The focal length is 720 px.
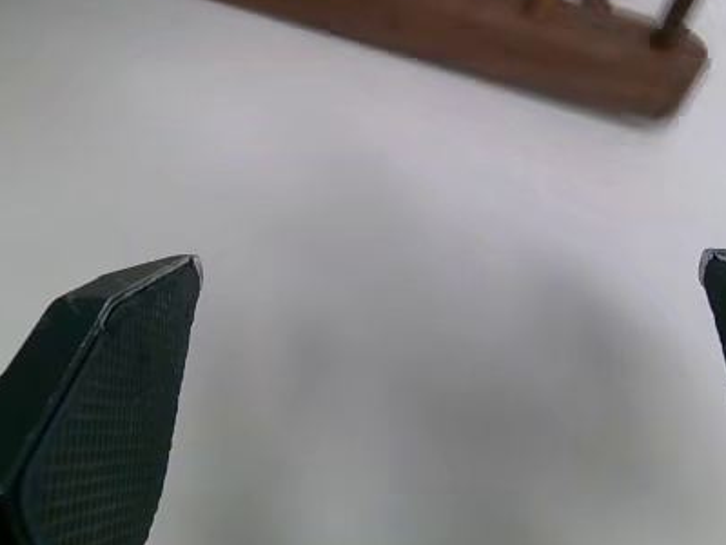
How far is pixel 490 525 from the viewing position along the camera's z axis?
5.46 inches

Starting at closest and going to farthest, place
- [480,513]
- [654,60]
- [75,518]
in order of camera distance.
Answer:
[75,518] → [480,513] → [654,60]

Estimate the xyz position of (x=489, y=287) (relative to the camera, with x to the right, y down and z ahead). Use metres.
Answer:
(0.030, 0.003, 0.167)

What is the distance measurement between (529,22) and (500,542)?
13.7 centimetres

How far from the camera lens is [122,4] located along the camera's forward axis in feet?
0.72

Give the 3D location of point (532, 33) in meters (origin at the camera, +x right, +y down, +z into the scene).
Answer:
(0.048, -0.067, 0.197)

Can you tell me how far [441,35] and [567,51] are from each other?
0.04 meters

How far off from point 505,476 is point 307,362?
0.05 metres

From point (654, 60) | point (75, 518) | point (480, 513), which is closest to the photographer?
point (75, 518)

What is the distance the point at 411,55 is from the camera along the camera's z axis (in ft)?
0.70

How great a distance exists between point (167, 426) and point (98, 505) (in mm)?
21

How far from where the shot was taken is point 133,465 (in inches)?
3.14

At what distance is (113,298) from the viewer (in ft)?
0.25

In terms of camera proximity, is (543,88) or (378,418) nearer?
(378,418)

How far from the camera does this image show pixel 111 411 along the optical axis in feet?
0.24

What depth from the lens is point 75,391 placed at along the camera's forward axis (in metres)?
0.07

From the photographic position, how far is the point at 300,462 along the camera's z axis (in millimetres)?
141

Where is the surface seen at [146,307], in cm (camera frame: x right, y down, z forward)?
(-2.5, 0.4, 8.3)

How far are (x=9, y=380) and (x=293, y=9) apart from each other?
0.564 feet

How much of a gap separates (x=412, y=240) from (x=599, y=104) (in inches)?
3.13

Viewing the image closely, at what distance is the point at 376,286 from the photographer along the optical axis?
16.5cm
